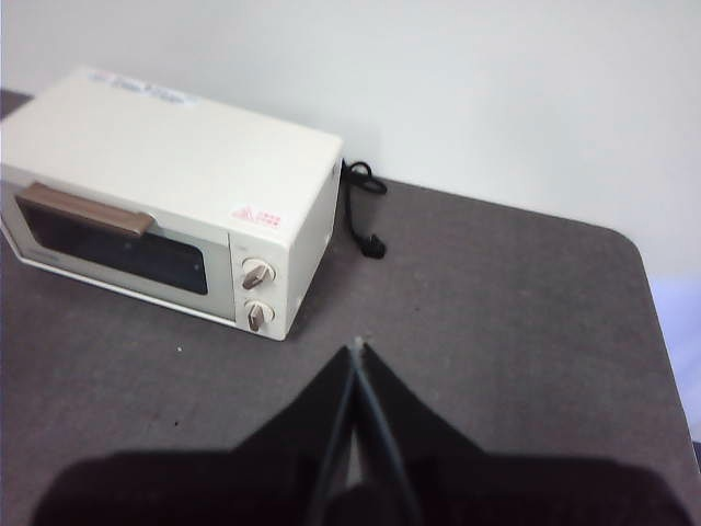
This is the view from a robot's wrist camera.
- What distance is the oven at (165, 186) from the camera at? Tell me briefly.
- 516 millimetres.
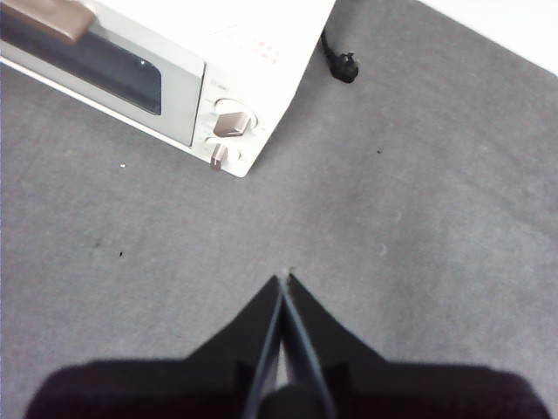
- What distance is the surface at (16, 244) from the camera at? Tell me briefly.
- 382 millimetres.
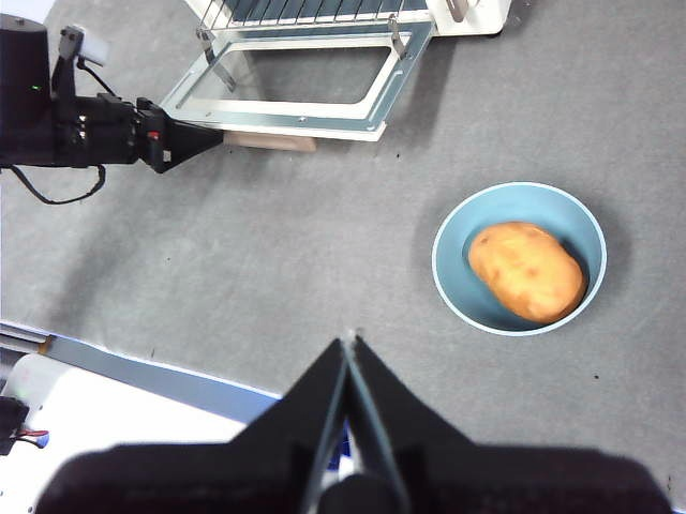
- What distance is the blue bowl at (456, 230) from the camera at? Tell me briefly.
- 398 millimetres.
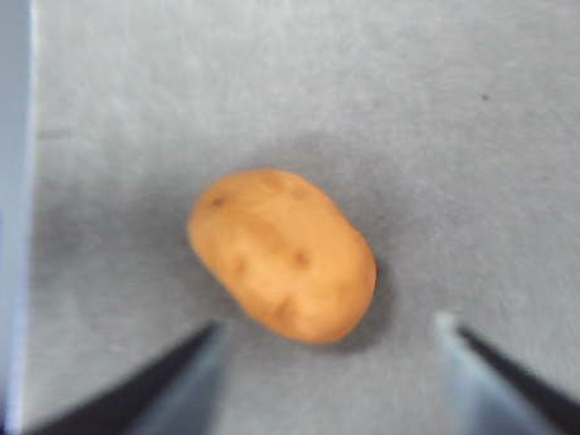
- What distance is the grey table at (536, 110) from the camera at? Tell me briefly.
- 308 millimetres.
